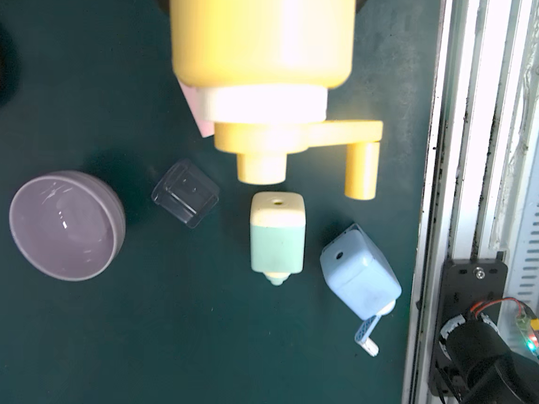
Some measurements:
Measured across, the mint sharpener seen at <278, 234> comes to 5 cm.
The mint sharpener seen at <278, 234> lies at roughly 31 cm from the camera.
